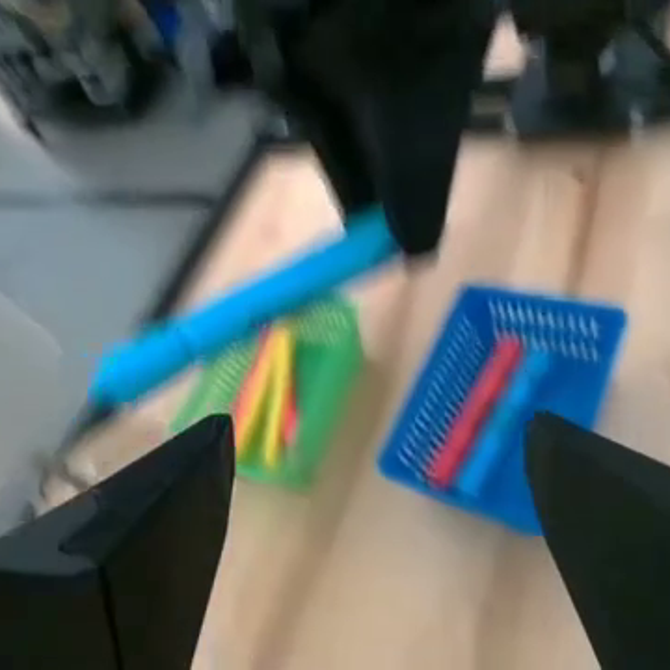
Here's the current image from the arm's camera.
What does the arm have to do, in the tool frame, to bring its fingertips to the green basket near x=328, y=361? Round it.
left by 0.01 meters, down by 0.11 meters, forward by 0.32 meters
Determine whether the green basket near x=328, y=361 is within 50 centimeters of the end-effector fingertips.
yes
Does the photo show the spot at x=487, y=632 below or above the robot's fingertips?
below
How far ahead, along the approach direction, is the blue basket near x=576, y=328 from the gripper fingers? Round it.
0.29 meters
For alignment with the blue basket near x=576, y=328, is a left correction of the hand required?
no
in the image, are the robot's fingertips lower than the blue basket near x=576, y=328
yes
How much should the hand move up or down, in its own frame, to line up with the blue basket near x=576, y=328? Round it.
down by 0.07 meters
